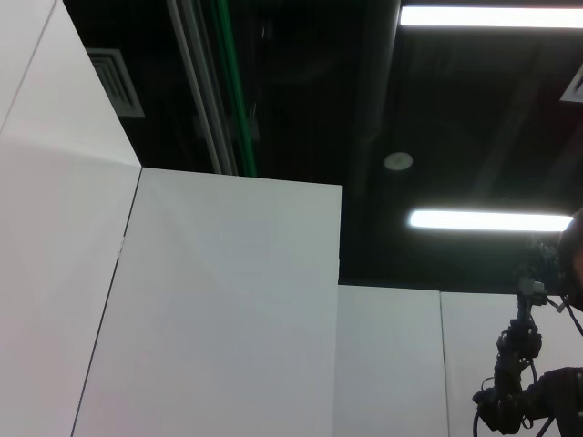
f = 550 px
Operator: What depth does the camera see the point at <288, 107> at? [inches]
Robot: 108 inches
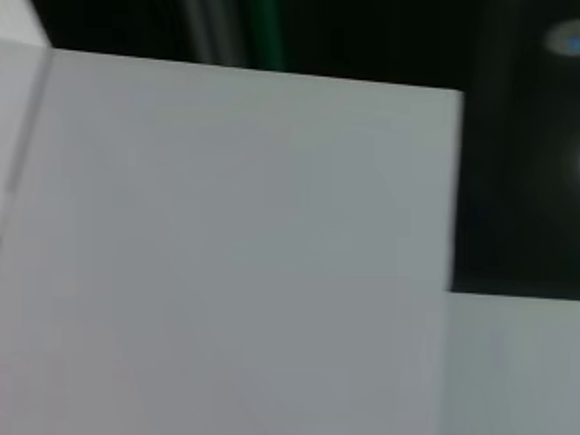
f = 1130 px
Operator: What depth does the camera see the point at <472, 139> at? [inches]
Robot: 134 inches
